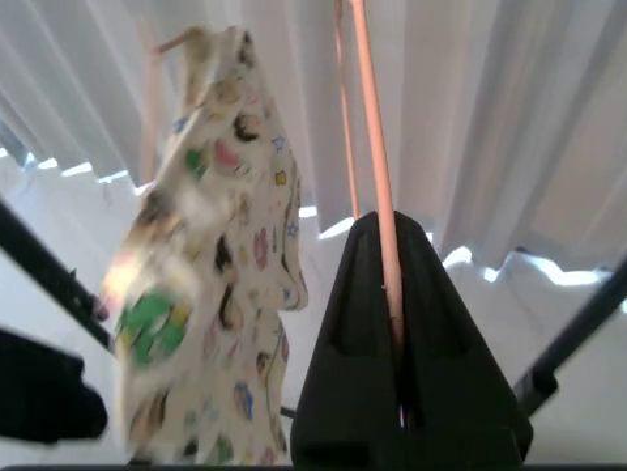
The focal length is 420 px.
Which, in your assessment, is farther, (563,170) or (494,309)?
(494,309)

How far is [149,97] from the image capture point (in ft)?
4.301

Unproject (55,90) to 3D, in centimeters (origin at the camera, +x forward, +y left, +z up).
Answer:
(137.6, 80.3, 45.1)

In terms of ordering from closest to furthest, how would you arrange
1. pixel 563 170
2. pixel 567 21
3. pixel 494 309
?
pixel 567 21 → pixel 563 170 → pixel 494 309

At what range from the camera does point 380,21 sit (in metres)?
0.887

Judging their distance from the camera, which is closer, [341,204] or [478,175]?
[478,175]

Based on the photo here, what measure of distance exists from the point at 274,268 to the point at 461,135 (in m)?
0.686

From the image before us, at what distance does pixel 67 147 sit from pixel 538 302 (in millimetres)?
1702

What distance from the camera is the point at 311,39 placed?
972 millimetres

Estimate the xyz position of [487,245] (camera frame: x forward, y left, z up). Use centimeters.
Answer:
(124.1, -52.4, -2.9)

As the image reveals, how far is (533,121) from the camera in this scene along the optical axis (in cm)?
89.2

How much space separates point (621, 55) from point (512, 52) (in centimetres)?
18.9

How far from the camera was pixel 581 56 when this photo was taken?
754 millimetres

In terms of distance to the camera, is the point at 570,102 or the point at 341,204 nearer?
the point at 570,102

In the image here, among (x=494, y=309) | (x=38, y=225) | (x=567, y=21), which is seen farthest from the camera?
(x=38, y=225)

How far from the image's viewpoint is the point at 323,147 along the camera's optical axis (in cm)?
123.4

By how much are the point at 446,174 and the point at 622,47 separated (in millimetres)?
497

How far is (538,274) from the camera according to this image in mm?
1256

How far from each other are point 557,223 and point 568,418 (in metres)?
0.514

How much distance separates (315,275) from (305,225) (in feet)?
0.653

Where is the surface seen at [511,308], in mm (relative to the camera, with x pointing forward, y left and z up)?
(1211, -584, -214)

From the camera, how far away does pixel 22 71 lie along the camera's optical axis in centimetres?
135.5

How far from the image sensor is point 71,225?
152.2 cm
